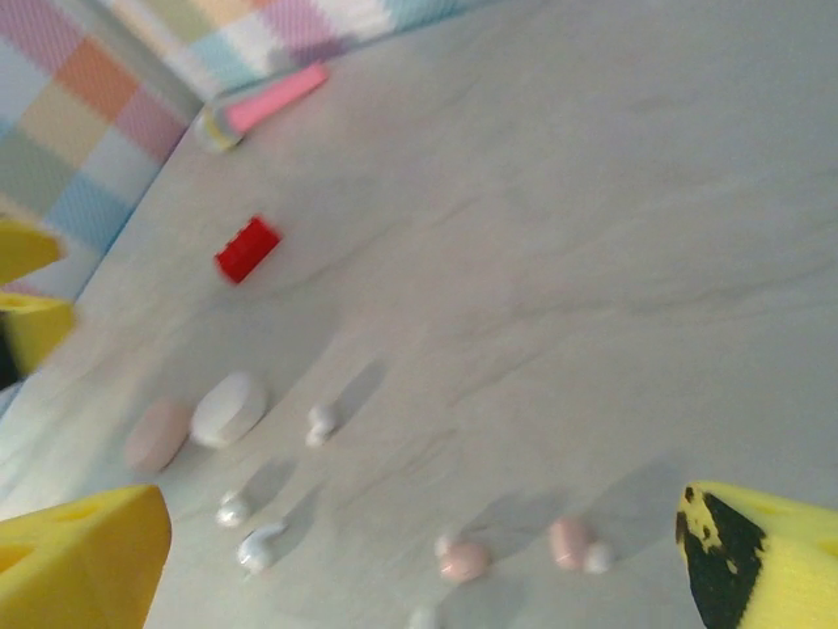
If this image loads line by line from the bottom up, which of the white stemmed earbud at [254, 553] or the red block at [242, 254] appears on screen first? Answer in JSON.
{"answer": "the white stemmed earbud"}
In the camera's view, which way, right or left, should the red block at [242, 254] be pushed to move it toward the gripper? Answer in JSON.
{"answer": "right"}
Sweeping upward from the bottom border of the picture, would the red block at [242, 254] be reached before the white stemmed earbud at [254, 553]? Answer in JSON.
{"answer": "no"}
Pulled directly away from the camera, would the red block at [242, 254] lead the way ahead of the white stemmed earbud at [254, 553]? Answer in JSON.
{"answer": "yes"}
